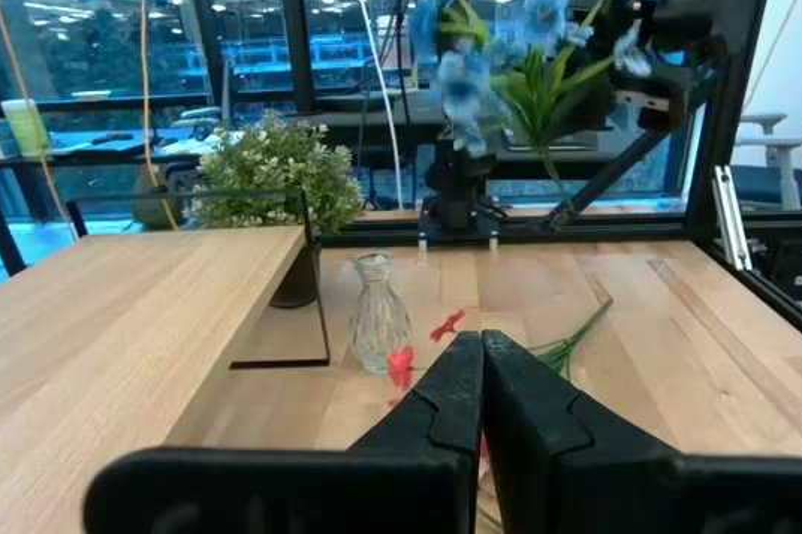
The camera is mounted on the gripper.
If the blue flower at [632, 62] were moved halfway toward the vase at [379, 322], would it then be right of the vase at [379, 322] in the camera's view? yes
Which way, right or left, should a helper shove the vase at [379, 322], as seen by the camera, so the gap between it and the gripper shrinks? right
Going from the top of the image toward the bottom, which do you get to later: the bushy plant at [273, 157] or the blue flower at [632, 62]? the bushy plant
Suppose a coordinate system puts the blue flower at [632, 62] at a lower x than the bushy plant at [273, 157]. Toward which image side, left or right, does x increase? left
